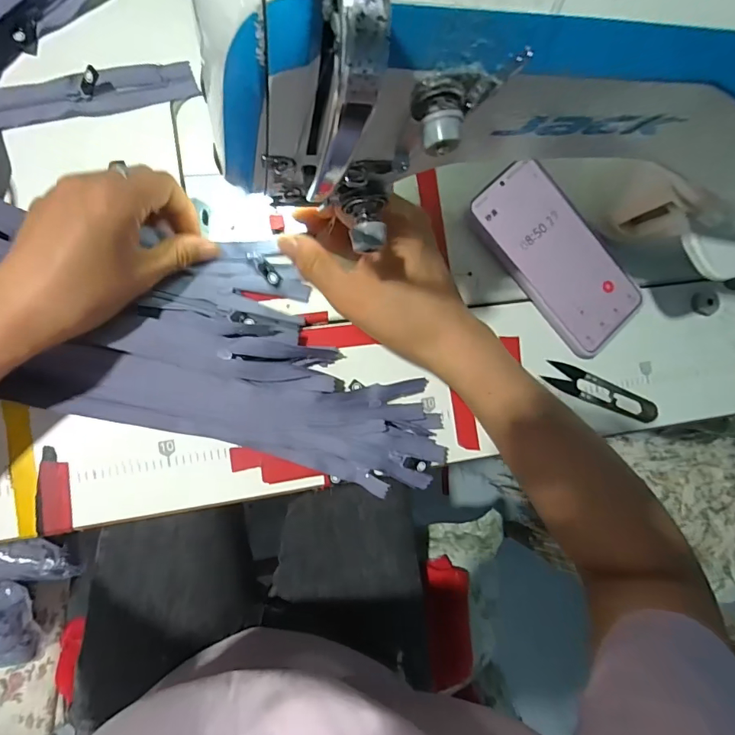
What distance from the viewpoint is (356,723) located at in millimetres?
242

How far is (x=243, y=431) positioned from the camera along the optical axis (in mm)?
304

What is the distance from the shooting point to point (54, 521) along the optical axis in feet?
0.927

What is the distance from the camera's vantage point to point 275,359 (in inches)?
11.88

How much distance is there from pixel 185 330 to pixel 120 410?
7.3 cm

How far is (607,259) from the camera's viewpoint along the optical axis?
37.4cm

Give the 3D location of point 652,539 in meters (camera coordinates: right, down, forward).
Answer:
(0.182, 0.111, 0.296)

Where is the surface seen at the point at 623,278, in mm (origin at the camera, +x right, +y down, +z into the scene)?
(208, -73, 377)

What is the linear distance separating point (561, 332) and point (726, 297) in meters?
0.168

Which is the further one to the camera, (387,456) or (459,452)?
(459,452)

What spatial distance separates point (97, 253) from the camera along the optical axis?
0.236 meters

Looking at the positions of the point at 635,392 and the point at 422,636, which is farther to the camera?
the point at 422,636

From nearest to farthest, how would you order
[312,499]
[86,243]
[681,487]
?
[86,243] → [312,499] → [681,487]

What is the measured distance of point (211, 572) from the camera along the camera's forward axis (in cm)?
42.6

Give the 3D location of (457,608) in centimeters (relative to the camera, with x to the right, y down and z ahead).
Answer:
(11.4, 31.4, 57.8)

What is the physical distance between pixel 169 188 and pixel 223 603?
397mm

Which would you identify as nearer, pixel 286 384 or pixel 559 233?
pixel 286 384

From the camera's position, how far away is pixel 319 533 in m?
0.485

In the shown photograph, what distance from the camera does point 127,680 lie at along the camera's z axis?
15.63 inches

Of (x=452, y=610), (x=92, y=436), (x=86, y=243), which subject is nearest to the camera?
(x=86, y=243)

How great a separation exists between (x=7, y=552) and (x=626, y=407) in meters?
0.681

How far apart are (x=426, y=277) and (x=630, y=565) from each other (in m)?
0.225

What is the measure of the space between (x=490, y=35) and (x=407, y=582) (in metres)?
0.512
